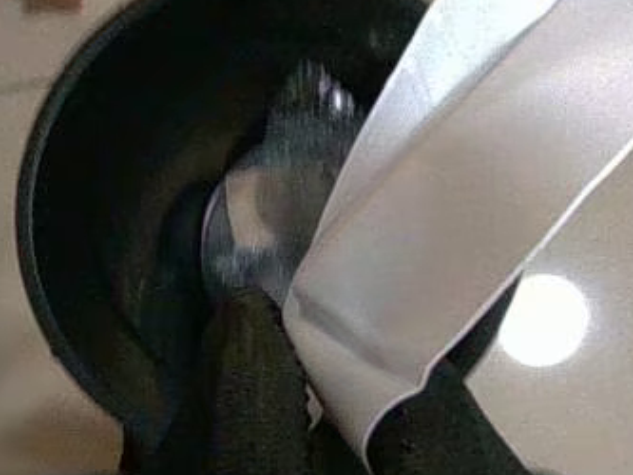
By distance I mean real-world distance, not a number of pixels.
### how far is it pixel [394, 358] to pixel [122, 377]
About 33.7 cm

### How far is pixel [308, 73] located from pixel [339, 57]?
About 3.1 cm

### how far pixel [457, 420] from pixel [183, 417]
About 2.5 cm

